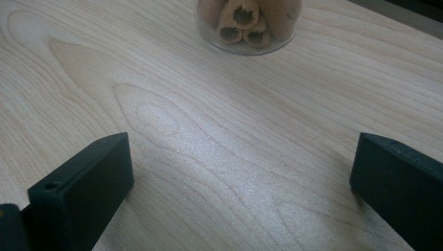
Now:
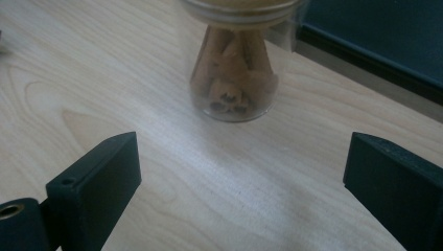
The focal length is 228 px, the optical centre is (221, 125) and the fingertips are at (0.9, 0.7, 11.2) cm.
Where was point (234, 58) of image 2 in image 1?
out of view
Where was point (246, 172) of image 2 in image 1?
[261, 105]
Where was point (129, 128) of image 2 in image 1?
[125, 58]
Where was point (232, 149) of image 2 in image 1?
[245, 81]
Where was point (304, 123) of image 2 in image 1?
[329, 58]
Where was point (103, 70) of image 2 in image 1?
[98, 1]
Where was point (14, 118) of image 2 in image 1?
out of view
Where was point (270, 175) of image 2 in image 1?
[291, 110]
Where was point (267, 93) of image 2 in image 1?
[289, 19]
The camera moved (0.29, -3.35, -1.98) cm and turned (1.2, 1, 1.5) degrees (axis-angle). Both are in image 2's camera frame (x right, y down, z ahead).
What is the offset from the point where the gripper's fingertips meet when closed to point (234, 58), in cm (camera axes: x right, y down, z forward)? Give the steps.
Same point in image 1: out of view, so can't triangulate
Depth ≈ 10.6 cm
Right of the camera = (x - centre x) · depth / focal length = (234 - 221) · 10.6 / 228 = 0.6 cm
Down from the camera = (y - centre y) · depth / focal length = (58 - 125) · 10.6 / 228 = -3.1 cm
Offset = (right, down, depth) - fingertips = (0.6, -3.1, 10.6) - (0.9, 0.7, 11.2) = (-0.3, -3.8, -0.6) cm
Between the fingers? no
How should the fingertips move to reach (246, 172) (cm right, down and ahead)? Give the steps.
Same point in image 1: (261, 105)
Lens distortion: small
Without the rotation = (261, 105) rotated by (-1.2, -1, -1.5) degrees = (256, 109)
Disparity in y = 109 - 172 = -63 px
Pixels from centre = 109 - 125 = -16 px
Depth = (focal length · move down - pixels from centre · move ahead) / disparity = (228 · (-3.35) - (-16) · (-1.98)) / (-63) = (-763.8 - 31.68) / (-63) = -795.48 / (-63) = 12.6 cm
Right of the camera = (x - centre x) · depth / focal length = (246 - 221) · 12.6 / 228 = 1.4 cm
Down from the camera = (y - centre y) · depth / focal length = (172 - 125) · 12.6 / 228 = 2.6 cm
Offset = (right, down, depth) - fingertips = (1.4, 2.6, 12.6) - (0.9, 0.7, 11.2) = (0.5, 1.9, 1.4) cm
Between the fingers? no
